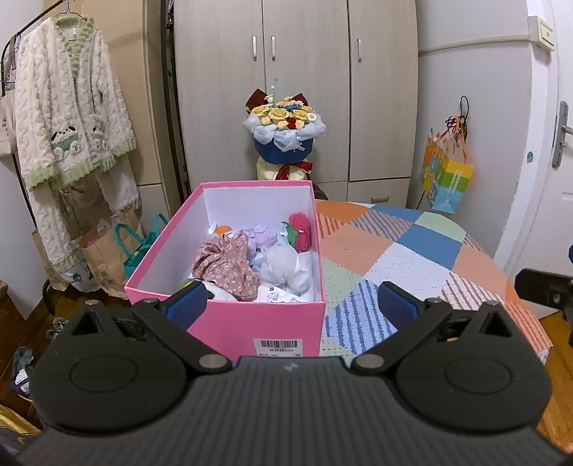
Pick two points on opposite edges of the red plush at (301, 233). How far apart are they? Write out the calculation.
True size ≈ 6.9 cm
Opposite edges: (297, 212), (305, 251)
Apparent size = sqrt((305 - 297)^2 + (251 - 212)^2) = 40 px
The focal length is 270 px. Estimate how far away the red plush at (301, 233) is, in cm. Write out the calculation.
Distance = focal length * true size / apparent size = 270 * 6.9 / 40 = 46.6 cm
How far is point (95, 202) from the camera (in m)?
1.108
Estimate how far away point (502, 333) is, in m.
0.064
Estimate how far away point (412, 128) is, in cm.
110.6
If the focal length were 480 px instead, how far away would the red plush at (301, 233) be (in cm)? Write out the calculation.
Distance = focal length * true size / apparent size = 480 * 6.9 / 40 = 82.8 cm
